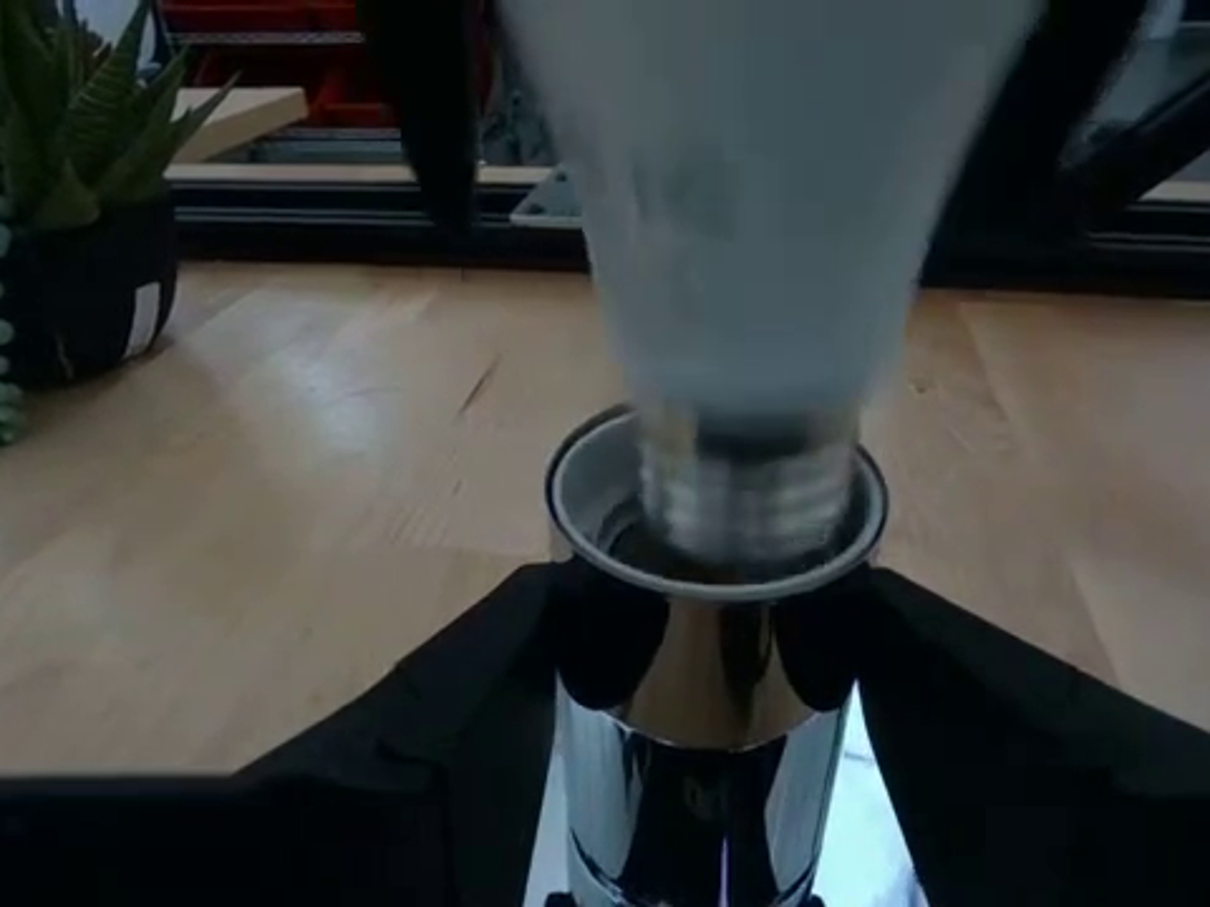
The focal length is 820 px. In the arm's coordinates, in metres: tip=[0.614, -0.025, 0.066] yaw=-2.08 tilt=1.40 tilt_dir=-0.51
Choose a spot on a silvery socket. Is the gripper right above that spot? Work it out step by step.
Silvery socket: at (697, 694)
Spot straight below the gripper: (688, 863)
Error right in the image ≈ -0.003 m
Error up in the image ≈ -0.023 m (measured parallel to the ground, though from here the point appears above the landing spot)
Image right, in the arm's axes = (cos(yaw), sin(yaw)) = (cos(-2.08), sin(-2.08)) = (-0.487, -0.873)
Image up, in the arm's axes = (-sin(yaw), cos(yaw)) = (0.873, -0.487)
Move = error right · image right + error up · image up = -0.003 · (-0.487, -0.873) + (-0.023) · (0.873, -0.487) = (-0.019, 0.014) m
New position = tip + move = (0.614, -0.025) + (-0.019, 0.014) = (0.595, -0.011) m
Length of the move = √((-0.019)² + 0.014²) = 0.024 m
Lined up (within 0.02 m)? 0.024 ≥ 0.02, so no
